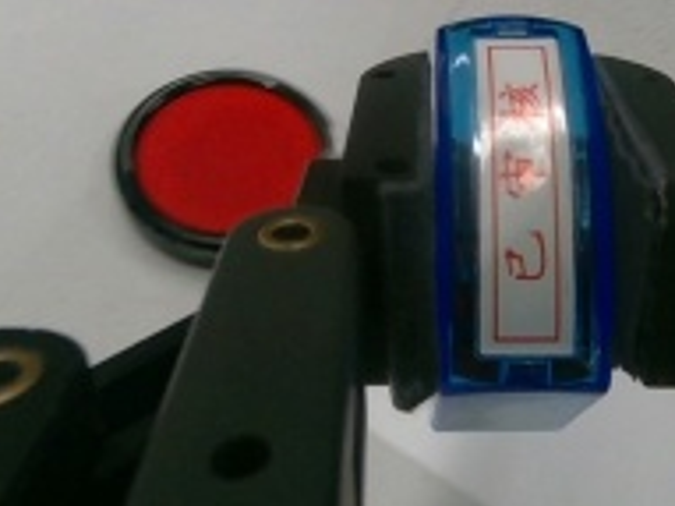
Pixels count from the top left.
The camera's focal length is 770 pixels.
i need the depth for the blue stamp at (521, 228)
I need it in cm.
9.4 centimetres.
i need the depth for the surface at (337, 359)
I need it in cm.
6.5 centimetres.
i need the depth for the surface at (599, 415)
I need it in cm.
22.8 centimetres.
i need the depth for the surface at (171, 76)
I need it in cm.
27.2 centimetres.
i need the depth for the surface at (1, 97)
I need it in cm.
26.3 centimetres.
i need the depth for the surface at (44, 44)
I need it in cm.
27.4 centimetres.
